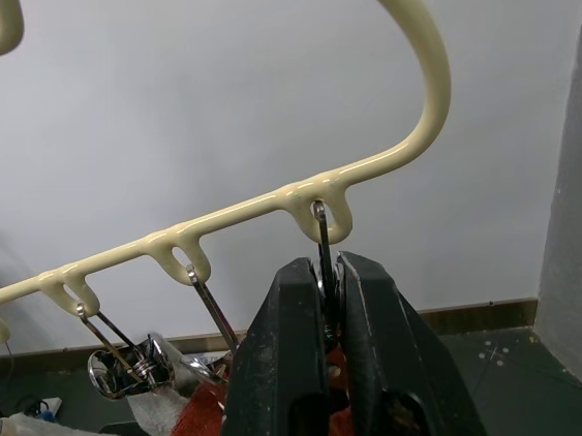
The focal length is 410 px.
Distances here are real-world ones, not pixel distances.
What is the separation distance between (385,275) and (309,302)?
0.74 inches

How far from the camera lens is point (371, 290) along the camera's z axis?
7.9cm

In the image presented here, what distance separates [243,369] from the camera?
67mm

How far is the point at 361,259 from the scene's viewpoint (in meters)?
0.09

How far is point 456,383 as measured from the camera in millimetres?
65

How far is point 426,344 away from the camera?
6.9 centimetres

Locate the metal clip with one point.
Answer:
(322, 232)

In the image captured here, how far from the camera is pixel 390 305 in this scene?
0.249 ft

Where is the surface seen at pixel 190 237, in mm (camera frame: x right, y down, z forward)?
(-34, 7, 139)

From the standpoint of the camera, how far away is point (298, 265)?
0.301 feet

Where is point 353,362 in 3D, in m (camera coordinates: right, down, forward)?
(0.012, 0.027, 0.075)

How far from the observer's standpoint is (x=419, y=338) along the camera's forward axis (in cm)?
7.0
